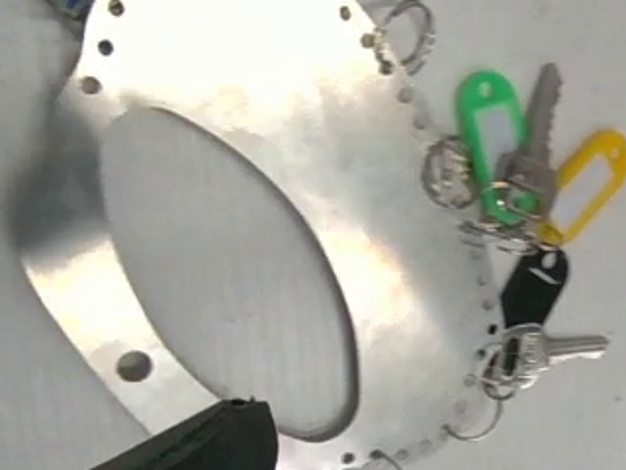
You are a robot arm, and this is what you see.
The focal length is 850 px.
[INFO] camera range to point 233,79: 24.3 cm.
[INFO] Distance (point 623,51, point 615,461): 16.0 cm.
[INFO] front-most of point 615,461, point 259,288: Point 259,288.
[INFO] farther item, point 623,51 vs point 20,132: Point 623,51.
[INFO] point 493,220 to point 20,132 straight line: 13.8 cm.
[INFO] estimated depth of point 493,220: 27.8 cm.
